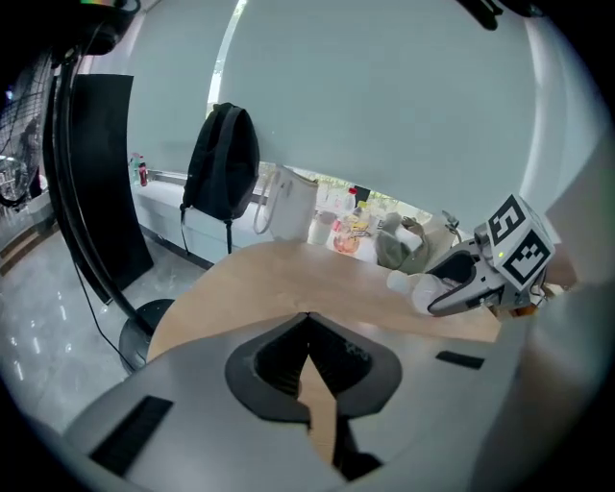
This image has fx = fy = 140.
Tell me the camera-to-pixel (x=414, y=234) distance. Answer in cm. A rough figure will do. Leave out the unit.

47

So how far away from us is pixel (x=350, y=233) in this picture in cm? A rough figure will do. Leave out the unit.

49

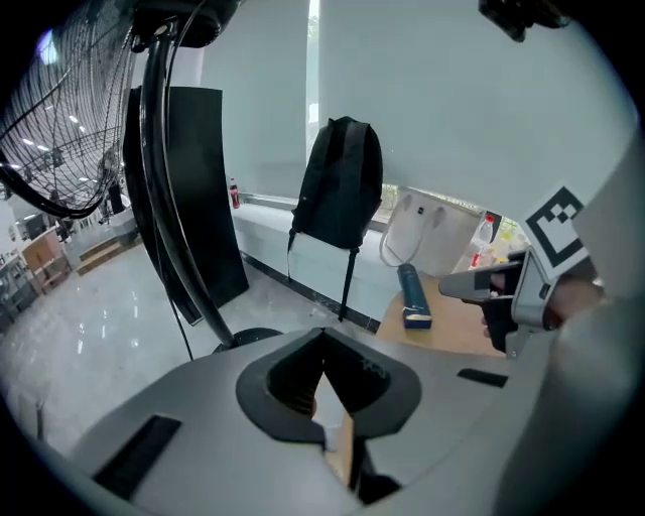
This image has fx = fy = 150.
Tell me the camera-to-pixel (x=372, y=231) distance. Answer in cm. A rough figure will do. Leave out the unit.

72

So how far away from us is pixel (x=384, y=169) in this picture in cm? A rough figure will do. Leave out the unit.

56

